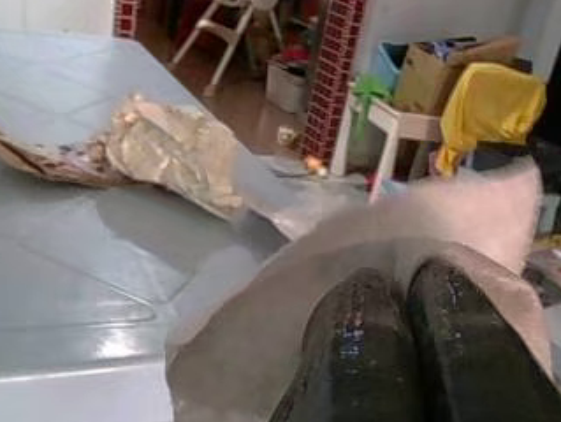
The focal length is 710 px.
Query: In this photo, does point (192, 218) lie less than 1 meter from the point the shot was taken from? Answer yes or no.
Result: yes
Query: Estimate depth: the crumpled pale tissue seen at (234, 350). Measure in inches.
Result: 4.2 inches
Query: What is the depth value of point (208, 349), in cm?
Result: 11.0 centimeters
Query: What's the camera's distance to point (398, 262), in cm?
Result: 10.0 centimeters
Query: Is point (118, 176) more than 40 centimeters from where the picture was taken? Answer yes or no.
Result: yes
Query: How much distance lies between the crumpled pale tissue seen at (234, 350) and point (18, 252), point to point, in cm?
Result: 37.3 centimeters
